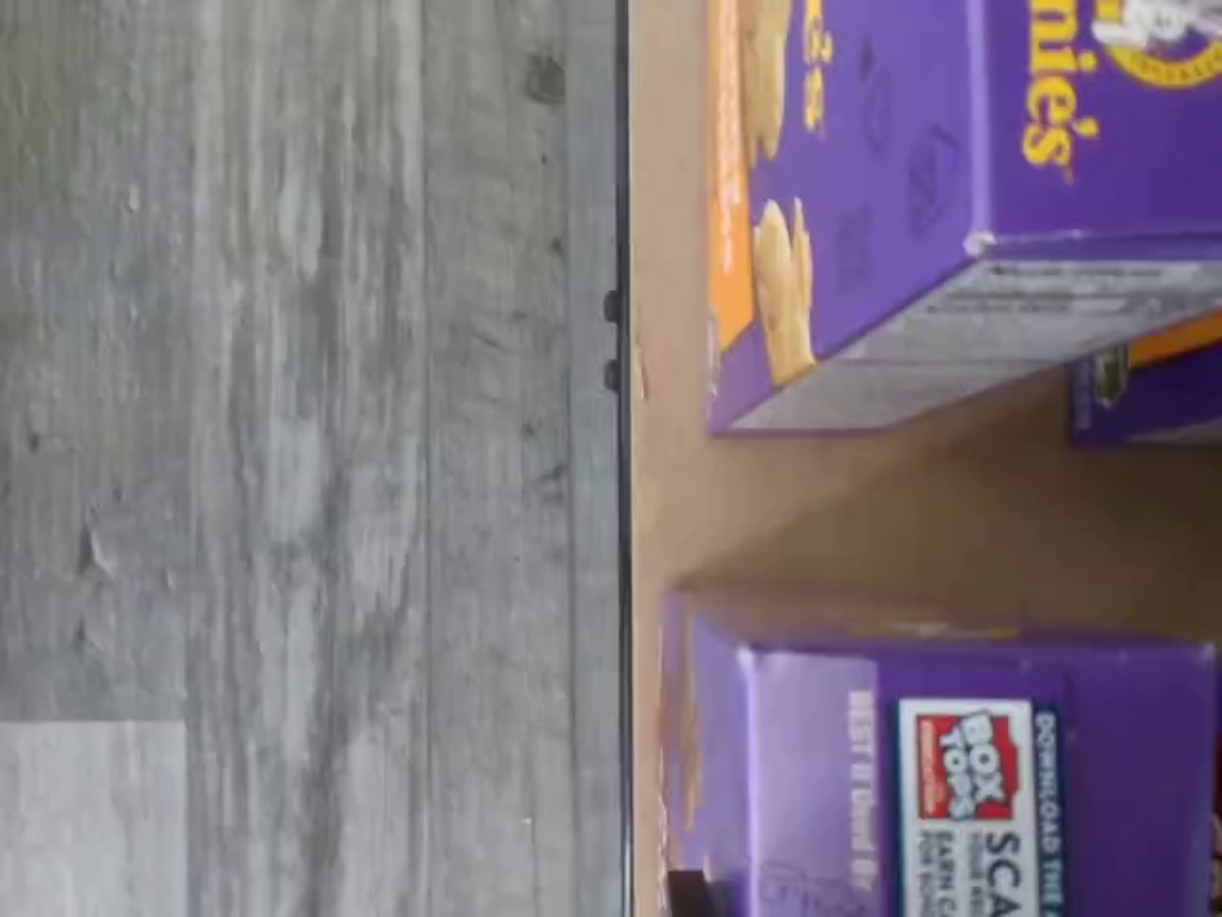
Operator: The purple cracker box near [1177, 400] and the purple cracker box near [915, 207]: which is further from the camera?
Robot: purple cracker box near [1177, 400]
